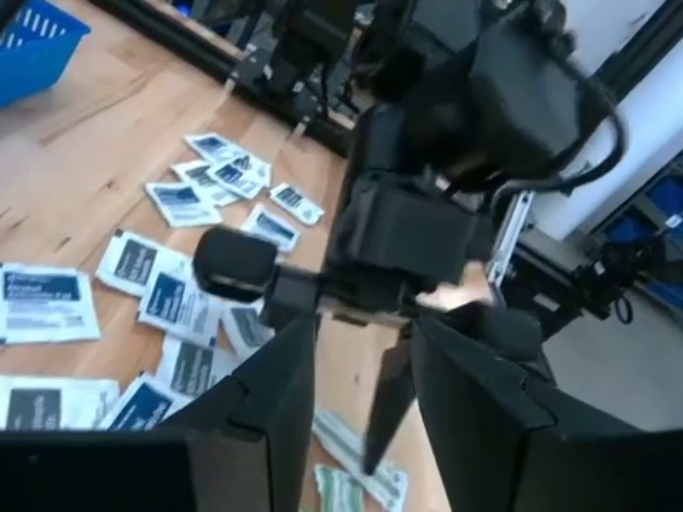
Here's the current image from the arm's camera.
the square white packets at (39,302) compared to point (467,101), nearer: point (467,101)
point (121,300) camera range: 267 millimeters
nearer item, point (670,226) vs point (225,320): point (225,320)
